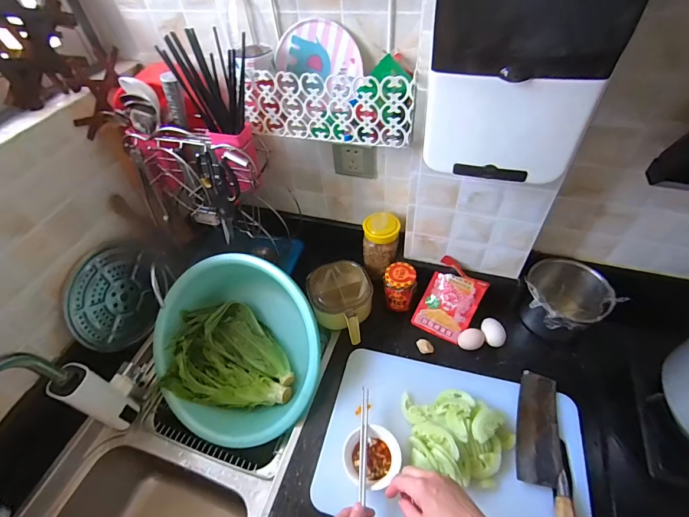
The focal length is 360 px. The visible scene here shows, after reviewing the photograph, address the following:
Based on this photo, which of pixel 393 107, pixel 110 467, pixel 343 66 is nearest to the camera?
pixel 393 107

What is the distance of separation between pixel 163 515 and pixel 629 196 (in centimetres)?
116.3

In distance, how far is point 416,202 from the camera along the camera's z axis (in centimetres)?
69.2

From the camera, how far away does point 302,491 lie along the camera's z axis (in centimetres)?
61.1

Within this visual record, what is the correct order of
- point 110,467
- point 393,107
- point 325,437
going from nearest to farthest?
point 393,107 < point 325,437 < point 110,467

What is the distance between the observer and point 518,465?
605 mm

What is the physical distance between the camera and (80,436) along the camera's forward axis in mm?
692

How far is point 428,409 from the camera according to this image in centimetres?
67.5

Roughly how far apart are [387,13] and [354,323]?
1.806ft

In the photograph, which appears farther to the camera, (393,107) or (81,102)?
(81,102)

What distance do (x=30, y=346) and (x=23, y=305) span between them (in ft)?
0.249

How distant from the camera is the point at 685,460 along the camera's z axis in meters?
0.613

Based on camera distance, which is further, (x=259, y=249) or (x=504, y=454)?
(x=259, y=249)

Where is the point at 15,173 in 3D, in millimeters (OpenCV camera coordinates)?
(-534, -137, 576)

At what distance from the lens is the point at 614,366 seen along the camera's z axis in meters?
0.725

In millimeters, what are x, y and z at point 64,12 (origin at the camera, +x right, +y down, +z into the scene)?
(-494, -434, 628)

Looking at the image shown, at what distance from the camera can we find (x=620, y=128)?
58.9 cm

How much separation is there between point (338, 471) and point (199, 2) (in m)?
0.852

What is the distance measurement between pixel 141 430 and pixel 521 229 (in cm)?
87.1

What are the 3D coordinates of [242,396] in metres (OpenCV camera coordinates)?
(-0.223, 0.302, 0.776)

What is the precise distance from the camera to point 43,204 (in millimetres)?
631

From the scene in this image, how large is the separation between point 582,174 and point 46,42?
98.8cm
